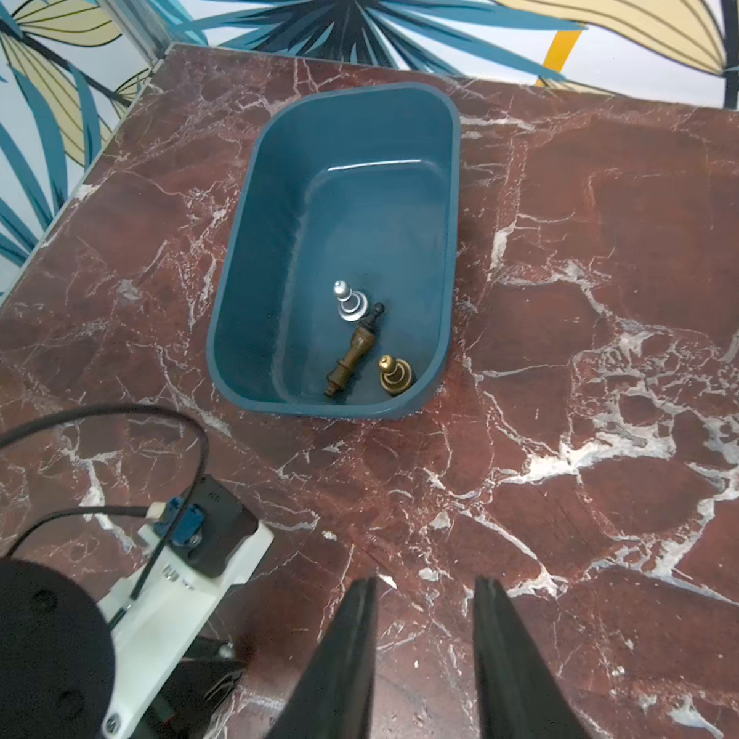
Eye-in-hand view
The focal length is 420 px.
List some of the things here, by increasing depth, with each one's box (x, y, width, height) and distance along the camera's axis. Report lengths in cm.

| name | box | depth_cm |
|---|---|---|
| brass fitting | [378, 355, 36, 42] | 30.0 |
| brass fitting | [325, 302, 59, 96] | 31.4 |
| blue plastic bin | [208, 84, 252, 334] | 37.7 |

